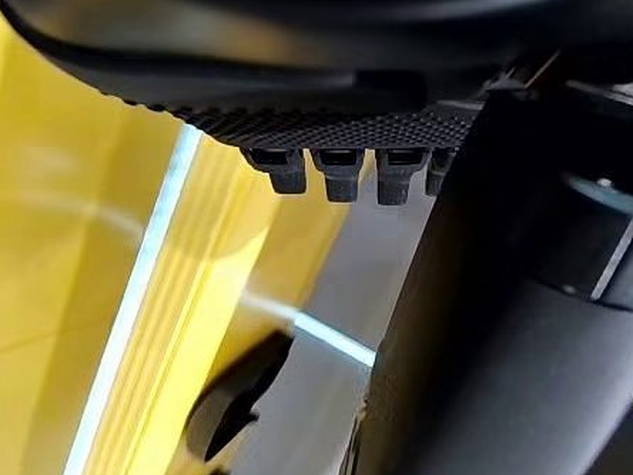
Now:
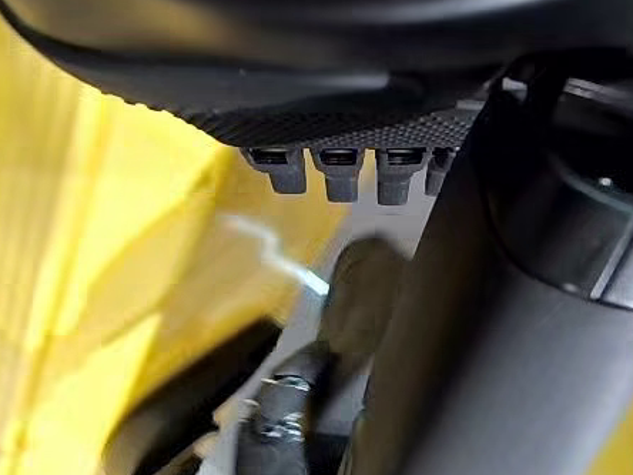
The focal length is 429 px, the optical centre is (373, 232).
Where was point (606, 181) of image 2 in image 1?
on the gripper
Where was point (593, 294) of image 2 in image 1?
on the gripper
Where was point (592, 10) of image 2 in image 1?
on the gripper
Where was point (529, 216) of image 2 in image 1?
on the gripper
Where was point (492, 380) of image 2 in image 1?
on the gripper
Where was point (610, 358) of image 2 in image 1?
on the gripper
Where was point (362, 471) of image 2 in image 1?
on the gripper
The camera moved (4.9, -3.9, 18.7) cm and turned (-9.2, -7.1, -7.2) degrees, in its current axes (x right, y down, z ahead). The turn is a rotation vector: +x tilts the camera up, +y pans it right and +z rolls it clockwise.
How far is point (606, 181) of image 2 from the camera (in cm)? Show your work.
Same point in image 1: it moves with the camera, so can't triangulate
Depth: about 4.9 cm
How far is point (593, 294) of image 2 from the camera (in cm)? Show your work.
Same point in image 1: it moves with the camera, so can't triangulate
Depth: about 5.2 cm
